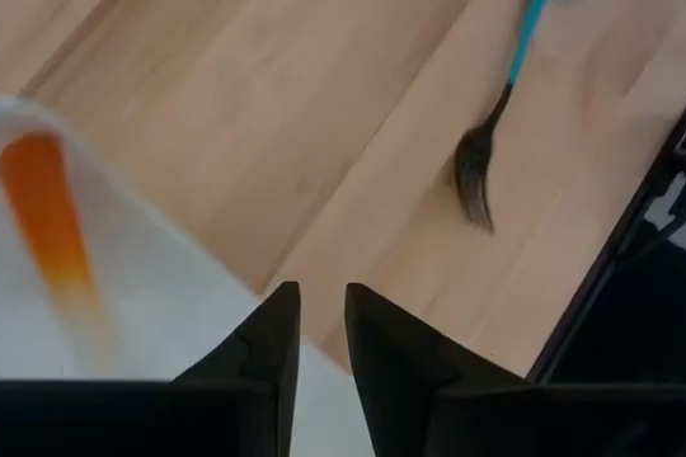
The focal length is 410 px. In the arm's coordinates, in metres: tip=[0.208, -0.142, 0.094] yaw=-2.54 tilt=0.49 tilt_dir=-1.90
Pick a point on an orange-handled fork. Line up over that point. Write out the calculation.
Orange-handled fork: pixel (46, 217)
Spot straight below the gripper: (228, 259)
Error right in the picture ≈ -0.080 m
Error up in the picture ≈ 0.022 m
Picture right, in the arm's axes = (cos(yaw), sin(yaw)) = (cos(-2.54), sin(-2.54)) = (-0.824, -0.566)
Picture up, in the arm's axes = (-sin(yaw), cos(yaw)) = (0.566, -0.824)
Move = error right · picture right + error up · picture up = -0.080 · (-0.824, -0.566) + 0.022 · (0.566, -0.824) = (0.078, 0.027) m
New position = tip + move = (0.208, -0.142) + (0.078, 0.027) = (0.286, -0.115) m
Distance to move = √(0.078² + 0.027²) = 0.083 m
Lined up before the move (within 0.02 m)? 0.083 ≥ 0.02, so no
